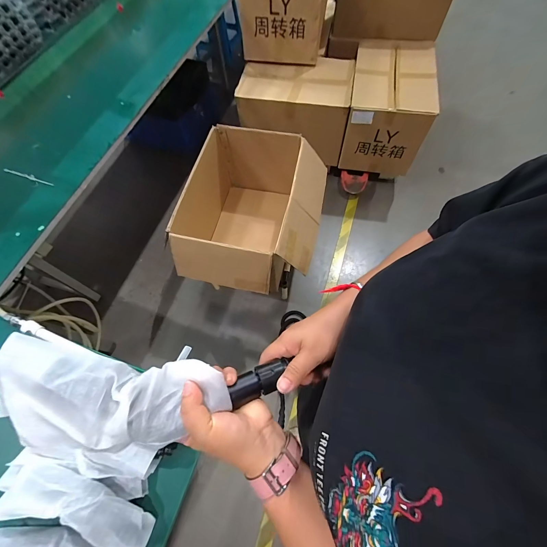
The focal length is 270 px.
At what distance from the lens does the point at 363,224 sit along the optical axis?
1516mm

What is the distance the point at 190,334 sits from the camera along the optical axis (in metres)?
1.301

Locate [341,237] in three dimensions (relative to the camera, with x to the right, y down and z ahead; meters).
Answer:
(0.379, -0.201, 1.520)

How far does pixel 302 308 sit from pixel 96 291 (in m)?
1.074

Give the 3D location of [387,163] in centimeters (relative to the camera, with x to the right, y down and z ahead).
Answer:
(59.4, -57.4, 141.8)

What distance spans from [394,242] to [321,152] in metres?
0.633

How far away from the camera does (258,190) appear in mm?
1431

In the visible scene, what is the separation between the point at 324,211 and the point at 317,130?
1.369ft

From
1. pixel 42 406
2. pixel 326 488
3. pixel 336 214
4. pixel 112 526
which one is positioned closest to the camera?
pixel 326 488

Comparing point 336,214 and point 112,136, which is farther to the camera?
point 336,214

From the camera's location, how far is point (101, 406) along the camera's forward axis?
254mm

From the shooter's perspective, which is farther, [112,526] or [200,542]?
[200,542]

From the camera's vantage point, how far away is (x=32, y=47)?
1.172 meters

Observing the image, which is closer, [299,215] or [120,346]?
[299,215]

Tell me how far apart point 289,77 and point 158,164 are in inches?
45.58

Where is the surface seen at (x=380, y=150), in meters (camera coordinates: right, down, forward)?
(0.534, -0.616, 1.357)

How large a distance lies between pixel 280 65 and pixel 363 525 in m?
1.696

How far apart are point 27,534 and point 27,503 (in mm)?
86

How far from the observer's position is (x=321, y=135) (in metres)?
1.400

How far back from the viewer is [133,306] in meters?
1.390

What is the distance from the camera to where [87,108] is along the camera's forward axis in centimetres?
98.4

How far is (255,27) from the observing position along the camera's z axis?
128.3 cm

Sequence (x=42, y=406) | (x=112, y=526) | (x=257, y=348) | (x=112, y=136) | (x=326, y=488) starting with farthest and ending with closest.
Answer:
(x=257, y=348), (x=112, y=136), (x=112, y=526), (x=42, y=406), (x=326, y=488)
